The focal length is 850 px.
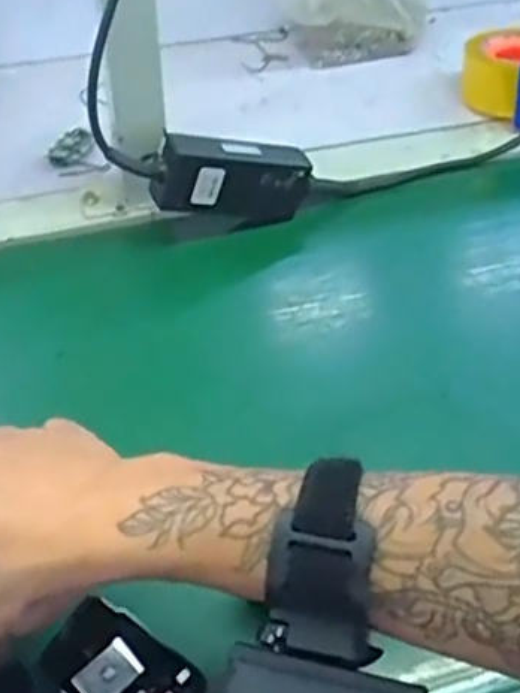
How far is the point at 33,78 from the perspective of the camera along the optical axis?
2.548 feet

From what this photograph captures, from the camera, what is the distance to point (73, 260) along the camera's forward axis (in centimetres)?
82.8

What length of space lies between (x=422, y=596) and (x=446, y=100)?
25.74 inches

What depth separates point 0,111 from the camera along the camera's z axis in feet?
2.457

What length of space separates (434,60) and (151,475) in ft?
2.188

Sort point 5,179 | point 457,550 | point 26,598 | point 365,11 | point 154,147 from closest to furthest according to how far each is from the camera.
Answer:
point 457,550
point 26,598
point 154,147
point 5,179
point 365,11

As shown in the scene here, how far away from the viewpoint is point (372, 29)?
32.57 inches

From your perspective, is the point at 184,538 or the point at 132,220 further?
the point at 132,220

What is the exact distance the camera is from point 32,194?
666mm

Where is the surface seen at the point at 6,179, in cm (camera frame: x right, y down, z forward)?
(-20.4, -13.5, 67.9)

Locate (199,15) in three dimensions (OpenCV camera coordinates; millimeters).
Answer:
(-67, -364, 913)

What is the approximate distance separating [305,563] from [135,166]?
0.370m

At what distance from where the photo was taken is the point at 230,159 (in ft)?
1.978

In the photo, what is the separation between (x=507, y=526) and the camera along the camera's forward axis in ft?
0.933

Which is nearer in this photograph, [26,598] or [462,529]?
[462,529]

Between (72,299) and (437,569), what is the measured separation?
653mm

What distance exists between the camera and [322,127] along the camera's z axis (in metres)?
0.768

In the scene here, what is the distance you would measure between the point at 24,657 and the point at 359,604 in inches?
6.43

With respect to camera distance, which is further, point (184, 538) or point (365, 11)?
point (365, 11)

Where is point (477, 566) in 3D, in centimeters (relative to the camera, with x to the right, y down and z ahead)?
(7.1, 7.1, 28.2)

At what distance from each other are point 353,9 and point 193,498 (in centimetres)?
60.8

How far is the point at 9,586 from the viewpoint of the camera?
1.070 ft

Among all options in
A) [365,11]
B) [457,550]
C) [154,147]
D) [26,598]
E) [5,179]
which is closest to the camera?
[457,550]
